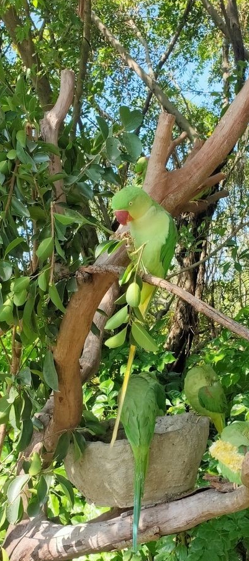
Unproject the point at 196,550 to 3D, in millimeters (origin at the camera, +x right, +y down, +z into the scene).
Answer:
(147, 550, 1027)

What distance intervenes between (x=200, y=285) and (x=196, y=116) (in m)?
1.21

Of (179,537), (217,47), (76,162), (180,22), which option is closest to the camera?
(76,162)

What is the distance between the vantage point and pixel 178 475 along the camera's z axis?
886mm

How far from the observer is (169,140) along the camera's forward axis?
0.93 meters

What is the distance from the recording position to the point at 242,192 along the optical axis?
2405mm

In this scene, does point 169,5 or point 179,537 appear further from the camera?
point 169,5

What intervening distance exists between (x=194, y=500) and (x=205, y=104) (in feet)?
9.21

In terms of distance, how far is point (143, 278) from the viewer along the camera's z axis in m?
0.66

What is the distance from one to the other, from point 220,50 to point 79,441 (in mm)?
3005

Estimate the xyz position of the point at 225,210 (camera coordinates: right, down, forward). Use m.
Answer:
(0.51, -0.36, 2.53)

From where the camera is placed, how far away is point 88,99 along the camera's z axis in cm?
185

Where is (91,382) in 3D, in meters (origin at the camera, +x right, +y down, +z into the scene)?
(-0.13, 0.39, 1.92)

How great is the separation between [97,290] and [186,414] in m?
0.35

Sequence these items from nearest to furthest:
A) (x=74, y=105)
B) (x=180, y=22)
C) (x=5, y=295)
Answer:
(x=5, y=295) < (x=74, y=105) < (x=180, y=22)

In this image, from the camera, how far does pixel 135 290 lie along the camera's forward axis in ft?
1.95

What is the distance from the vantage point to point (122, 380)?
166cm

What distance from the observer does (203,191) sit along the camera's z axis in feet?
3.52

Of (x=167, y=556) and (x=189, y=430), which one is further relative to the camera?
(x=167, y=556)

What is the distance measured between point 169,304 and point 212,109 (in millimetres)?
1375

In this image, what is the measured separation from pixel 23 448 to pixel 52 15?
1720 mm

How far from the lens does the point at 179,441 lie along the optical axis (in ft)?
2.90

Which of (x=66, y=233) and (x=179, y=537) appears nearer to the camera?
(x=66, y=233)
